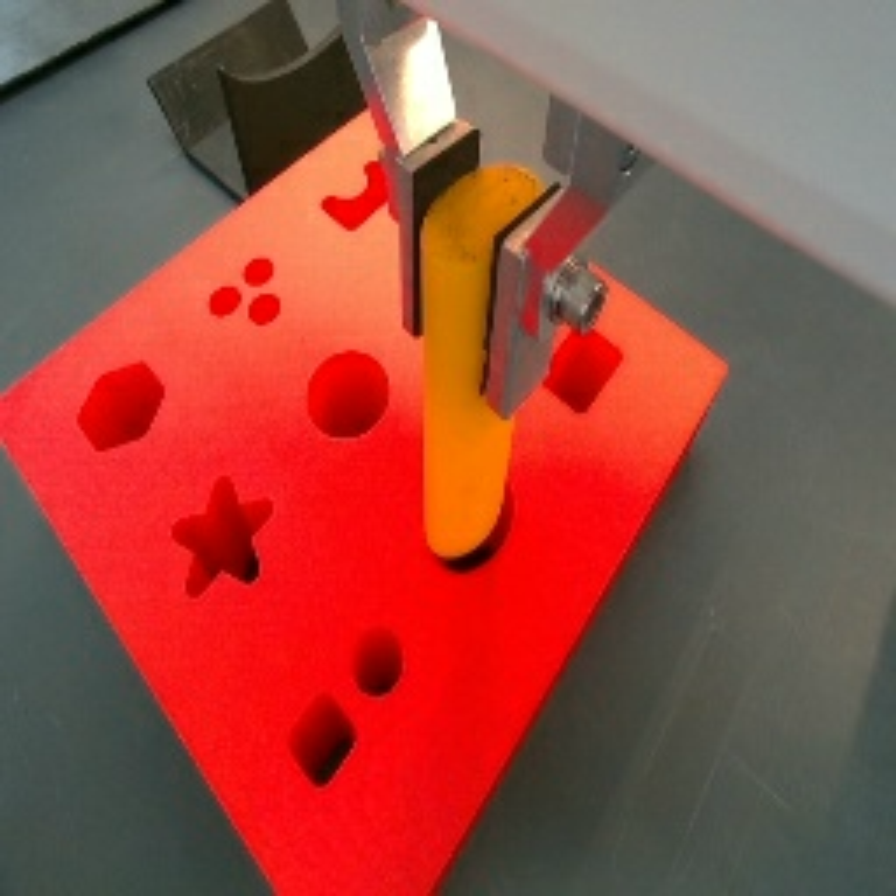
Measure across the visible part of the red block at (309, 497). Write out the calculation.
Physical span ≈ 23.1 cm
Opposite edges: (72, 343), (562, 661)
Span in the image = sqrt((562 - 72)^2 + (661 - 343)^2) = 584 px
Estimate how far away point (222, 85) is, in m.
0.302
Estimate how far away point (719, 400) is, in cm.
29.4
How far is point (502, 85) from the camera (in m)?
0.424
